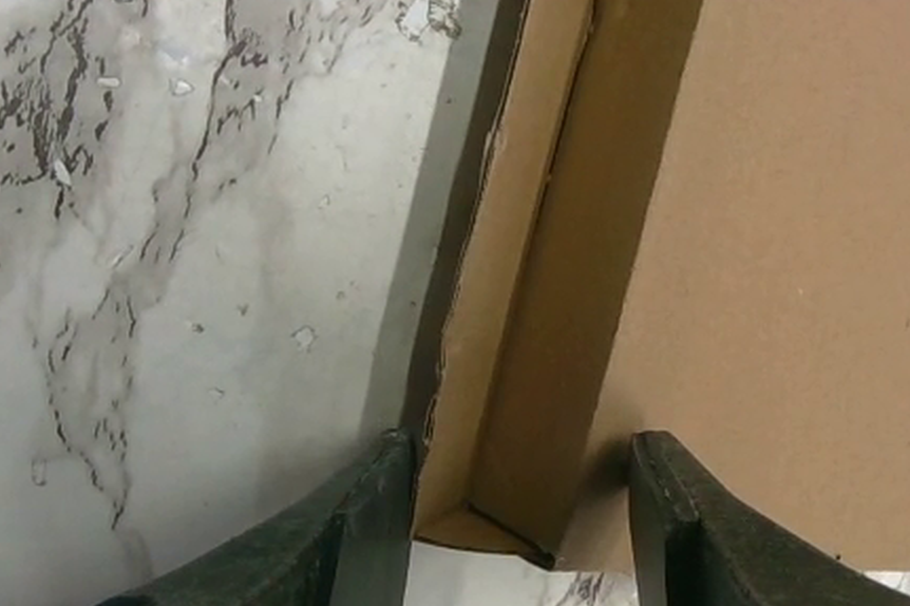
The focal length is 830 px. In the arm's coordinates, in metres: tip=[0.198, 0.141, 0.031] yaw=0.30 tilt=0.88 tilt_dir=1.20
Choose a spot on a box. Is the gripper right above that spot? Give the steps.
Box: at (759, 144)
Where the gripper would land: (521, 445)
Error right in the picture ≈ 0.044 m
Error up in the picture ≈ 0.052 m
Picture right, in the arm's axes = (cos(yaw), sin(yaw)) = (cos(0.30), sin(0.30)) = (0.955, 0.296)
Picture up, in the arm's axes = (-sin(yaw), cos(yaw)) = (-0.296, 0.955)
Move = error right * picture right + error up * picture up = 0.044 * (0.955, 0.296) + 0.052 * (-0.296, 0.955) = (0.027, 0.063) m
Goal = tip + move = (0.198, 0.141) + (0.027, 0.063) = (0.225, 0.204) m
Length of the move = sqrt(0.027^2 + 0.063^2) = 0.069 m
Lined up (within 0.02 m)? 0.069 >= 0.02, so no
